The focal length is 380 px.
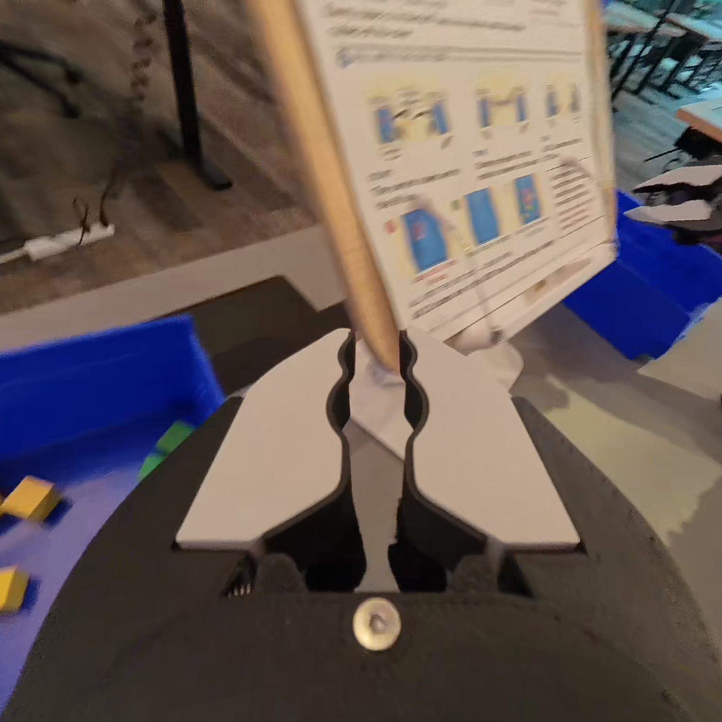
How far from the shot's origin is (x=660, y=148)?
372.6cm

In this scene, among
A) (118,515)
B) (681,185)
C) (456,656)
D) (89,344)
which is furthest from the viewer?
(681,185)

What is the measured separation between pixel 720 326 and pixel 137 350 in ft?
2.79

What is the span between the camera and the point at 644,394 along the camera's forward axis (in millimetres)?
485

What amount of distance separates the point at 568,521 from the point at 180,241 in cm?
168.9

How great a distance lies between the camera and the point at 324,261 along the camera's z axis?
512 mm

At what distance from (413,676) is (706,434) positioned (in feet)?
2.01

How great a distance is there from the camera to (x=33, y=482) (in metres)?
0.27

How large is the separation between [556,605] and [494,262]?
23.1cm

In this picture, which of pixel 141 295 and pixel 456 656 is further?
pixel 141 295

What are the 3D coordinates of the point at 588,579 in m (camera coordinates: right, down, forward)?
(0.034, 0.033, 0.056)

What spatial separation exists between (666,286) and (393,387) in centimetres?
52.7

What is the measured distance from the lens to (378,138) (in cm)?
18.9

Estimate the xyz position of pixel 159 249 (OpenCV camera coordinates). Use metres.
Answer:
(-0.747, -0.415, 1.456)

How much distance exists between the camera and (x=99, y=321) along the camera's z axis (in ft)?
1.27

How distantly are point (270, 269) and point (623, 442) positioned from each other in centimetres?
47.2

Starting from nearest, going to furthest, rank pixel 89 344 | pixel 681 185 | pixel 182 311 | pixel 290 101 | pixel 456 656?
pixel 456 656, pixel 290 101, pixel 89 344, pixel 182 311, pixel 681 185

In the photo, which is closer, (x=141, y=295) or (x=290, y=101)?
(x=290, y=101)

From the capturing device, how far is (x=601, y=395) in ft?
1.54

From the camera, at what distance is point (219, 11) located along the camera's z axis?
319.4 centimetres

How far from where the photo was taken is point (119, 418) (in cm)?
32.4

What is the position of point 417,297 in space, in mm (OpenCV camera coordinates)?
(32, -35, 210)
